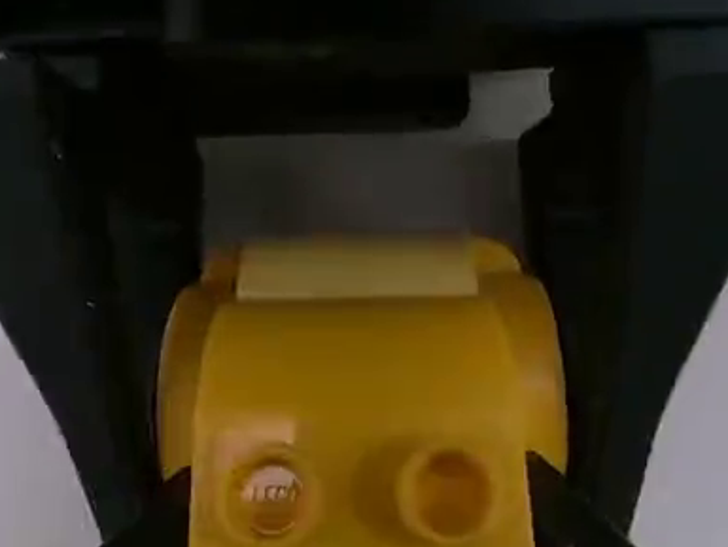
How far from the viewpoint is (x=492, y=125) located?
15.0 cm

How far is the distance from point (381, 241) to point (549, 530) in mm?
42

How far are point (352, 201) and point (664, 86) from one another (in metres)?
0.078

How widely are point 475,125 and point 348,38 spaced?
7.6 cm

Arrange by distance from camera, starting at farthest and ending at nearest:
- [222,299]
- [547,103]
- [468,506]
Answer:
1. [547,103]
2. [222,299]
3. [468,506]

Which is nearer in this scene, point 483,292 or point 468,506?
point 468,506

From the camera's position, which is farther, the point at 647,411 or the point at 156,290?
the point at 156,290

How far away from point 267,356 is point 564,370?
0.142 feet

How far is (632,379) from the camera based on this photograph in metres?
0.090

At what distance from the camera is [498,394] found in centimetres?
7.8

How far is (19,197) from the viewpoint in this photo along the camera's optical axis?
8.2cm

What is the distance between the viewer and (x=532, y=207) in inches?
5.15

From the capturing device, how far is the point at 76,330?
0.089 meters

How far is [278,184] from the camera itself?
0.482 feet

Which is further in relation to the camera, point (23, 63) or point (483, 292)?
point (483, 292)

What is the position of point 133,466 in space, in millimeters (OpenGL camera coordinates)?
(-30, -25, -98)

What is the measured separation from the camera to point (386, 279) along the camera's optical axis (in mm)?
94

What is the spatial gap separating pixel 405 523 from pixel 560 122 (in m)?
0.067

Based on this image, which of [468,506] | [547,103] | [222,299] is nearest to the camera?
[468,506]

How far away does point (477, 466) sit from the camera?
7.4cm

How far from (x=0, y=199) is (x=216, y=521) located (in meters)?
0.043

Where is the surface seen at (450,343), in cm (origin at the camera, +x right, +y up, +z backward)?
(0.9, -0.8, -8.1)

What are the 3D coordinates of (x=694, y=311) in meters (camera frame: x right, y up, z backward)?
(0.039, -0.004, -0.086)
